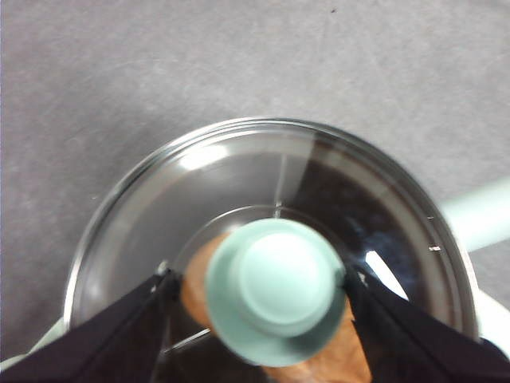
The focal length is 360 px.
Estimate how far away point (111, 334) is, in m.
0.08
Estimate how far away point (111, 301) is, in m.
0.15
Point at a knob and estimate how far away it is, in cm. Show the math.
Pixel: (275, 279)
Edge pixels: (274, 218), (274, 366)
Apparent size = 366 − 218 = 148 px
Actual size ≈ 4.8 cm
Depth = focal length × actual size ÷ apparent size = 360 × 4.8 ÷ 148 = 11.7 cm
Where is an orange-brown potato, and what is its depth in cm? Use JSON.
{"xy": [195, 275], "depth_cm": 16.7}
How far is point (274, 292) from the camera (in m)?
0.11
